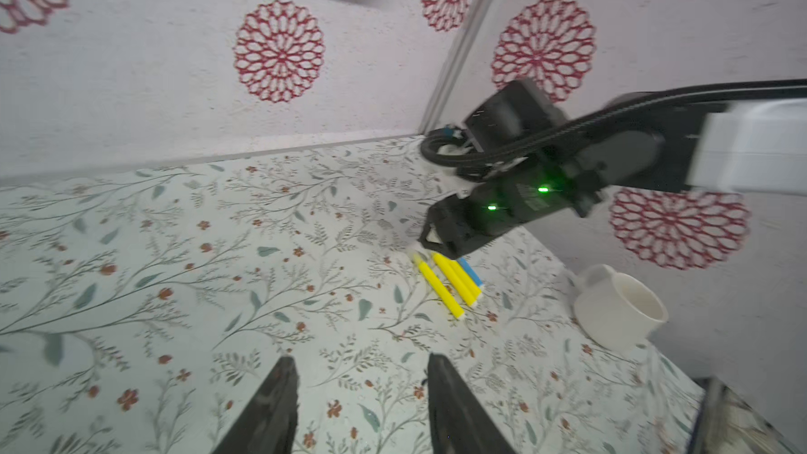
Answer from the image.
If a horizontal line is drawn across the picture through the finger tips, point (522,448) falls below it.
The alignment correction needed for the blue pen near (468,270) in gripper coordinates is 6.3 inches right and 9.3 inches down.
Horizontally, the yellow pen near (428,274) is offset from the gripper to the right.
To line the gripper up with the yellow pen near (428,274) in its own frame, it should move 3.6 inches right and 8.9 inches down.
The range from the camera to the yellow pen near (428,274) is 18.8 inches.
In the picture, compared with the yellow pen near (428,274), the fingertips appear lower.
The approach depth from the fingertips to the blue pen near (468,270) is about 13.1 inches.
